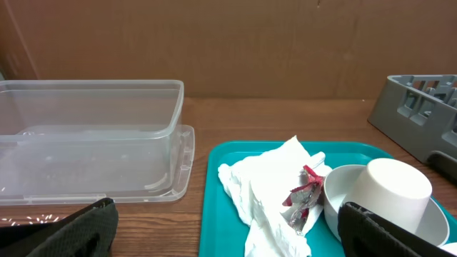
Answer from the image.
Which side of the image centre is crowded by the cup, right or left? Right
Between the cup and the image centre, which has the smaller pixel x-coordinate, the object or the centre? The centre
